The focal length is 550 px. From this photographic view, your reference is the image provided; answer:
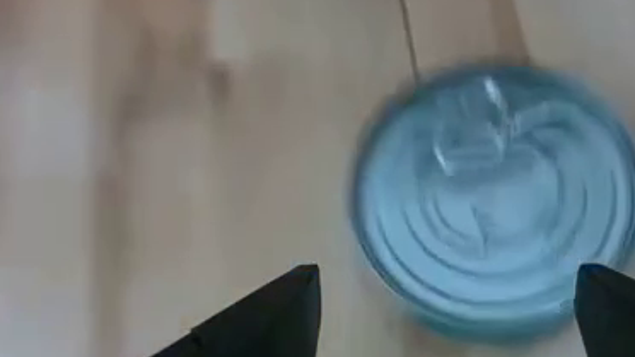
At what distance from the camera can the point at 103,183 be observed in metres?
0.236

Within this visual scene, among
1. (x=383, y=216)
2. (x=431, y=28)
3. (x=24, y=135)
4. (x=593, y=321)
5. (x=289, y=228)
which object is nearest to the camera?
(x=593, y=321)

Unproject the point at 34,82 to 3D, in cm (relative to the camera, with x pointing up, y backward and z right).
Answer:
(4.3, -27.2, -12.6)

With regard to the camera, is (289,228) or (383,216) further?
(289,228)

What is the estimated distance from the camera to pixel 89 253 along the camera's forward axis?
223mm

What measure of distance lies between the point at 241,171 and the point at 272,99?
0.033m

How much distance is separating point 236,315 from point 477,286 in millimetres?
86

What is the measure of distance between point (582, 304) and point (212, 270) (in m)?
0.140

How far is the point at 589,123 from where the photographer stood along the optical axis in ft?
0.516

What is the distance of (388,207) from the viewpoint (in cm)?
16.4

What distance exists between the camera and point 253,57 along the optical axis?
9.62 inches

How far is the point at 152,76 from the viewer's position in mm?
255

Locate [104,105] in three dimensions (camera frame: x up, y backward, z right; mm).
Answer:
(32, -255, -90)

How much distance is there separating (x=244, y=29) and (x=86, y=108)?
0.076 metres

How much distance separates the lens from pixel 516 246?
150 mm

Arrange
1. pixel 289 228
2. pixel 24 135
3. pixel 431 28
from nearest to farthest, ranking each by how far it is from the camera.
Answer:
1. pixel 289 228
2. pixel 431 28
3. pixel 24 135

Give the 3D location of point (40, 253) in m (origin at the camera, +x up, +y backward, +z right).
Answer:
(-0.029, -0.229, -0.105)

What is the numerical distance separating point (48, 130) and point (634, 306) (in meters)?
0.245

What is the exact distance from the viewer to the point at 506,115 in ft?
0.552

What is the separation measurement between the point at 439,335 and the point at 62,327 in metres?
0.136

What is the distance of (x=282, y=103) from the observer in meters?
0.229

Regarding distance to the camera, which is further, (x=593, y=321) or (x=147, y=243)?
(x=147, y=243)
